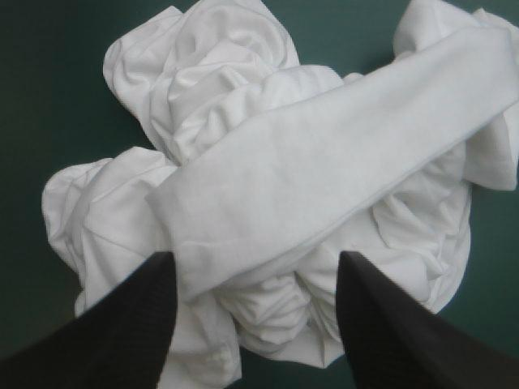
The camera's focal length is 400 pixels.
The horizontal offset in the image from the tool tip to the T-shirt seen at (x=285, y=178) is 12 millimetres right.
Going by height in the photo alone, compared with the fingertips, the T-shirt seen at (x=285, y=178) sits higher.
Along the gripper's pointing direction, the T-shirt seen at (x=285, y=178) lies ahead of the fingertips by 66 millimetres.
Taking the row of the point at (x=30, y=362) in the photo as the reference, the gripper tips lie above it.
